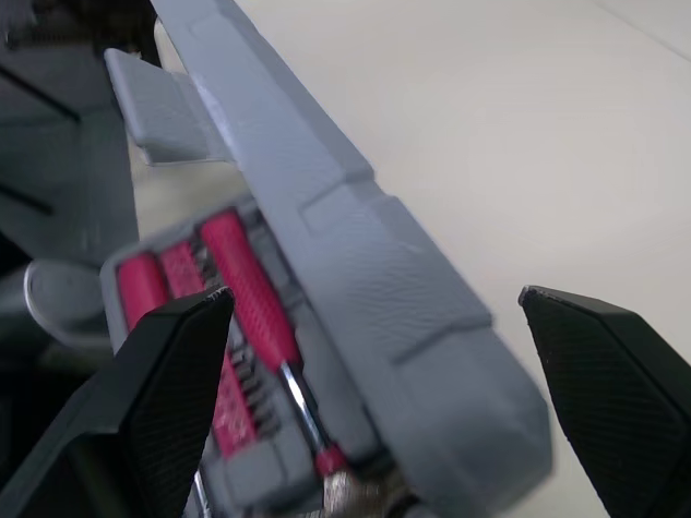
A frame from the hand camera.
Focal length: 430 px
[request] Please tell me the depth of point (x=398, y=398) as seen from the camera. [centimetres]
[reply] Somewhere near 7.8 centimetres.
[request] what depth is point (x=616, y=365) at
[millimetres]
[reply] Point (x=616, y=365) sits about 67 millimetres away.
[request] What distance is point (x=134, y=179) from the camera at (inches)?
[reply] 12.7 inches or so.
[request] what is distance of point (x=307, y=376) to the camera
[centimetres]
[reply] Roughly 19.9 centimetres from the viewpoint.
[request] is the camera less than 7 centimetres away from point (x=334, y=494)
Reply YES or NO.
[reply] NO.
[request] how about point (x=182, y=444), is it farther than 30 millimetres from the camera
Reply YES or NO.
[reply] YES.
